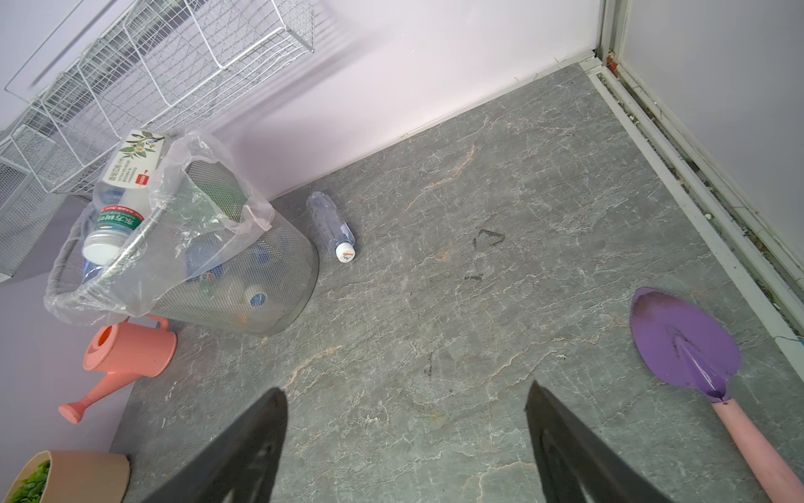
Seen from the wrist camera, is moving the white cap at column 104, row 243 toward the purple trowel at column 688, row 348 a move to the right or to the left? Answer: right
As the frame is displayed, does the purple trowel sit down or up from the white cap at column 104, row 243? Answer: down
